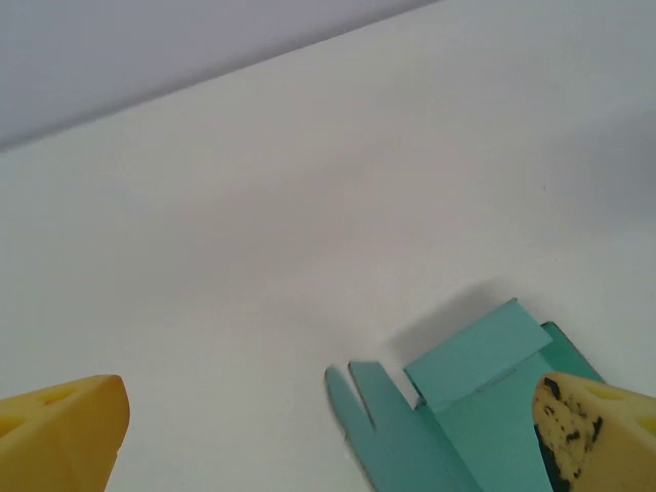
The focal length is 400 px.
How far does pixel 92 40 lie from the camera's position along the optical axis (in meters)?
0.452

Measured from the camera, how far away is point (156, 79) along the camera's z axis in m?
0.513

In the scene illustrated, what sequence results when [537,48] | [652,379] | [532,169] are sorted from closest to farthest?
[652,379], [532,169], [537,48]

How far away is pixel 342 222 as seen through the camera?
39.0 cm

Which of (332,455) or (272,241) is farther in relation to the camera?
(272,241)

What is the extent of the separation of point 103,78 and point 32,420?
0.540 metres

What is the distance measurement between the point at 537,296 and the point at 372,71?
29.4cm

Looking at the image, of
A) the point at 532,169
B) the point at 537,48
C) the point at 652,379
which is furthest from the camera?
the point at 537,48

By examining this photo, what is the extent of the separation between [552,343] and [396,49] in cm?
34.7

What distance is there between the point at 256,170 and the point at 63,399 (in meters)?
0.372

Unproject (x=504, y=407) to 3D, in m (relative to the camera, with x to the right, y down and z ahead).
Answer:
(0.138, 0.124, 0.306)

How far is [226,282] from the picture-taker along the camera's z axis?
1.283 ft

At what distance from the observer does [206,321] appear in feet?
1.246

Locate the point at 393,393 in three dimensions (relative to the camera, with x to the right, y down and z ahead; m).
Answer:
(0.055, 0.119, 0.323)

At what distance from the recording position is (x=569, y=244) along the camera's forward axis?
34.2 cm

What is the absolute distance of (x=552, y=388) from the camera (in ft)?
0.286

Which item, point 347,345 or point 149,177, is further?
point 149,177

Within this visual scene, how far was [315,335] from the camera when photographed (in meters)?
0.355

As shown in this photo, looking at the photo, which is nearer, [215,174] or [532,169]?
[532,169]

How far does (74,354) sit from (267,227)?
0.229m

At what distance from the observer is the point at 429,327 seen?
0.339 m

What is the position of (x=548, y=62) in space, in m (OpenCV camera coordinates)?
(0.232, -0.190, 0.411)

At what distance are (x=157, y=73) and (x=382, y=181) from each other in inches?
12.97
